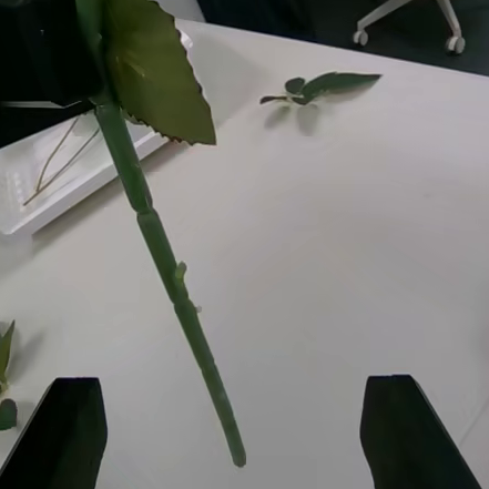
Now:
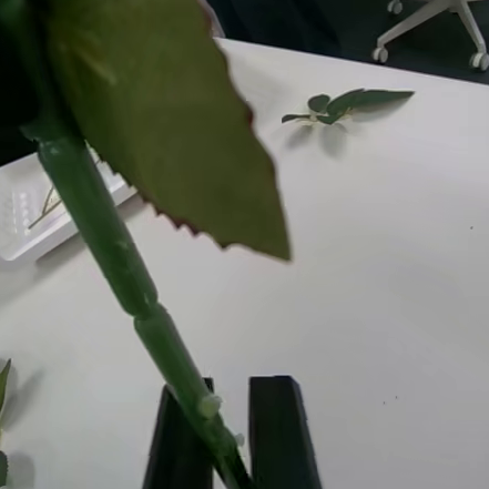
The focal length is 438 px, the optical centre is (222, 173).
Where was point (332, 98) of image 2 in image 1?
[306, 80]
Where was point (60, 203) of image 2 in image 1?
[53, 181]
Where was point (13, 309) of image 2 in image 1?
[13, 279]
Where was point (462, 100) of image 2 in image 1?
[424, 82]
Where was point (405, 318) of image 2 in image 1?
[365, 273]
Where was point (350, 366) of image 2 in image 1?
[318, 315]
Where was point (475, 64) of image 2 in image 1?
[450, 48]
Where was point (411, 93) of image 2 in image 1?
[379, 76]
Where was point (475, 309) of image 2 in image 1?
[424, 264]
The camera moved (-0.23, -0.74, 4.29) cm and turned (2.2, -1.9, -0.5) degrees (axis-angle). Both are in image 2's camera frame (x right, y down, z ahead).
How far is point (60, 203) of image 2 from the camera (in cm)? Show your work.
In image 1: (53, 181)
Lens distortion: small
Without the rotation = (53, 181) rotated by (-2.2, 1.9, 0.5) degrees = (69, 196)
Shift in x = 69 - 60 = 9 px, too small to triangulate
Estimated depth ~ 62.9 cm
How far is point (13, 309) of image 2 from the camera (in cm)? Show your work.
In image 1: (13, 279)
Lens distortion: small
Without the rotation = (13, 279) rotated by (-2.2, 1.9, 0.5) degrees = (28, 293)
Shift in y = 293 - 309 = -16 px
Pixels from centre = 293 - 173 = 120 px
Depth = (focal length * move down - pixels from centre * move ahead) / shift = (438 * (-0.74) - 120 * 4.29) / (-16) = (-324.12 - 514.8) / (-16) = -838.92 / (-16) = 52.4 cm
